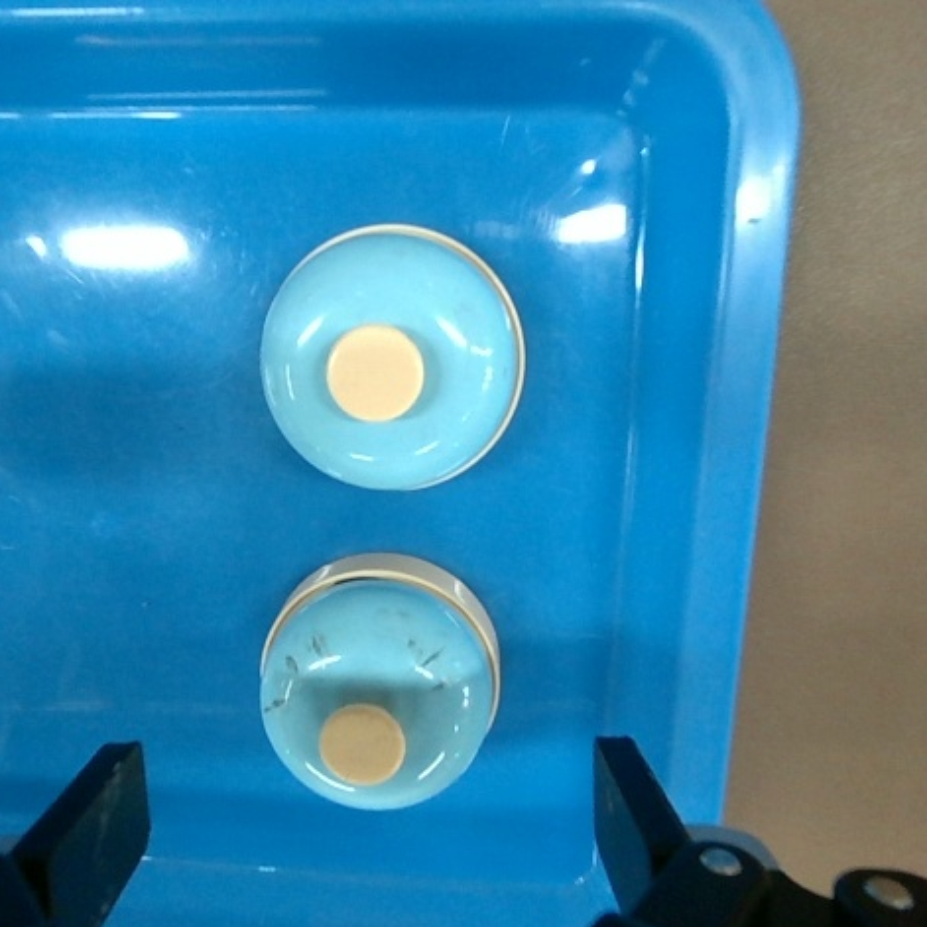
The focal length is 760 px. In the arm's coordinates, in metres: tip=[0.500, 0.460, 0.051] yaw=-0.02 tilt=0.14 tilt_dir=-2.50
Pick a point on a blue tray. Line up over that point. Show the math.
Blue tray: at (54, 516)
Where the gripper would land: (376, 731)
Error right in the picture ~ -0.097 m
Error up in the picture ~ 0.038 m
Picture right, in the arm's axes = (cos(yaw), sin(yaw)) = (cos(-0.02), sin(-0.02)) = (1.000, -0.020)
Picture up, in the arm's axes = (-sin(yaw), cos(yaw)) = (0.020, 1.000)
Move = error right * picture right + error up * picture up = -0.097 * (1.000, -0.020) + 0.038 * (0.020, 1.000) = (-0.096, 0.040) m
Goal = tip + move = (0.500, 0.460) + (-0.096, 0.040) = (0.404, 0.500) m
Distance to move = sqrt((-0.096)**2 + 0.040**2) = 0.104 m
Already lined up (within 0.02 m)? 0.104 >= 0.02, so no
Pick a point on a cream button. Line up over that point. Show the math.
Cream button: at (372, 363)
Where the gripper would land: (376, 731)
Error right in the picture ~ 0.001 m
Error up in the picture ~ 0.082 m
Picture right, in the arm's axes = (cos(yaw), sin(yaw)) = (cos(-0.02), sin(-0.02)) = (1.000, -0.020)
Picture up, in the arm's axes = (-sin(yaw), cos(yaw)) = (0.020, 1.000)
Move = error right * picture right + error up * picture up = 0.001 * (1.000, -0.020) + 0.082 * (0.020, 1.000) = (0.003, 0.082) m
Goal = tip + move = (0.500, 0.460) + (0.003, 0.082) = (0.503, 0.542) m
Distance to move = sqrt(0.003**2 + 0.082**2) = 0.082 m
Already lined up (within 0.02 m)? 0.082 >= 0.02, so no
